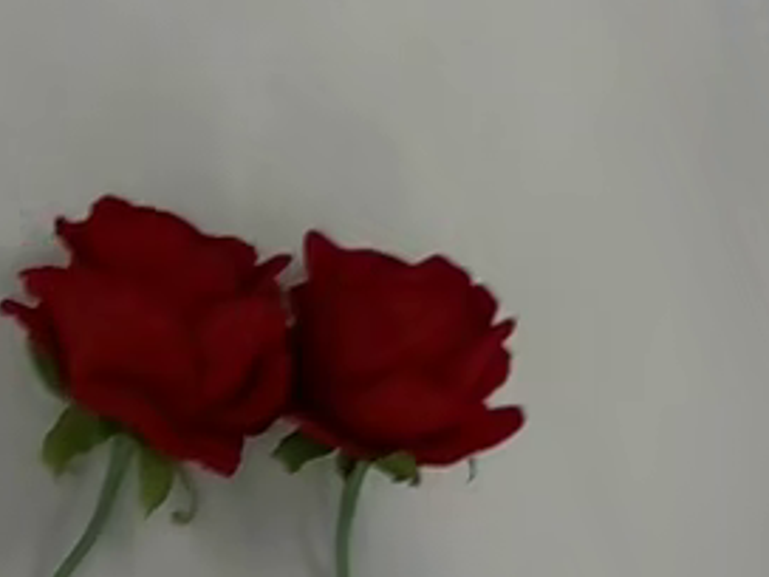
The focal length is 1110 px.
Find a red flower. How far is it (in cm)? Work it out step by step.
Location: (162, 332)
Edges: (25, 269), (287, 383)
Size in pixels = sqrt((287 - 25)**2 + (383 - 269)**2) = 286 px
Real size ~ 8.1 cm
Distance from the camera = focal length * real size / size in pixels = 1110 * 8.1 / 286 = 31.4 cm
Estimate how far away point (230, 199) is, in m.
0.387
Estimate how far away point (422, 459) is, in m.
0.348
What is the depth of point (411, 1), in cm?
44.4
